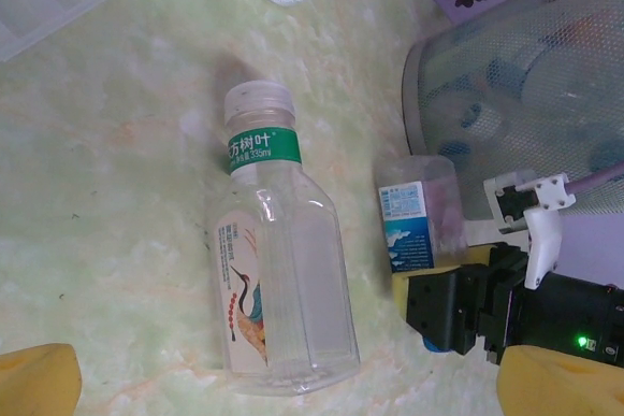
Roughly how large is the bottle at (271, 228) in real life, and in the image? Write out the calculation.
True size ≈ 16.1 cm
Edges: (249, 82), (297, 394)
Apparent size = √((297 − 249)² + (394 − 82)²) = 316 px
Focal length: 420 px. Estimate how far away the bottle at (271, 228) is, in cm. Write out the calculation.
Distance from the camera = focal length × true size / apparent size = 420 × 16.1 / 316 = 21.4 cm
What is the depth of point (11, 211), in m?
0.169
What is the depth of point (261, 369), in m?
0.191
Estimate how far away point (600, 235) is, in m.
0.660
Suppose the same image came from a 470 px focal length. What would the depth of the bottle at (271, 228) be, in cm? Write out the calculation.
Distance from the camera = focal length × true size / apparent size = 470 × 16.1 / 316 = 23.9 cm
